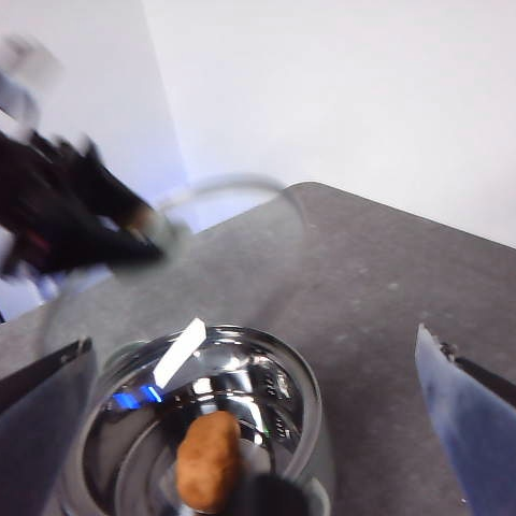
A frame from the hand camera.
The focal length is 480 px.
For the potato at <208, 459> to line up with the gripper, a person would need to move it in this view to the right.
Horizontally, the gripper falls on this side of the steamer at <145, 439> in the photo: right
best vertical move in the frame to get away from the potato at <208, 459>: up
